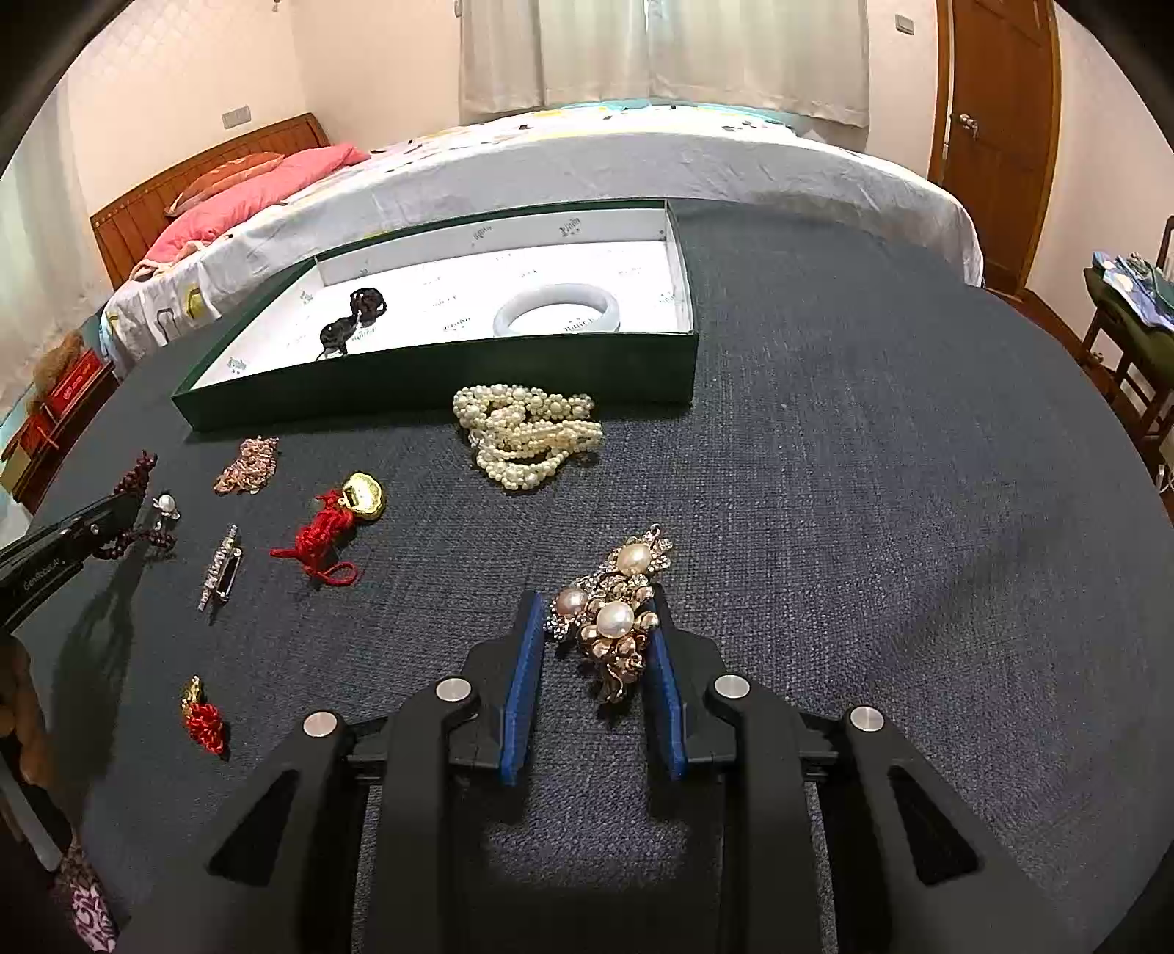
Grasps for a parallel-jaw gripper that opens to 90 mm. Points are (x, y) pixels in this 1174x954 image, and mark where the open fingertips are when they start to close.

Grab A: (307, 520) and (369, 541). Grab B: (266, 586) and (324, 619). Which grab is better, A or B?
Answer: A

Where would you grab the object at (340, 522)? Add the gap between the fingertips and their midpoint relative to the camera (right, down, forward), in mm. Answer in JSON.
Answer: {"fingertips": [[286, 594], [390, 473]], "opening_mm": 65, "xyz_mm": [-96, 15, 151]}

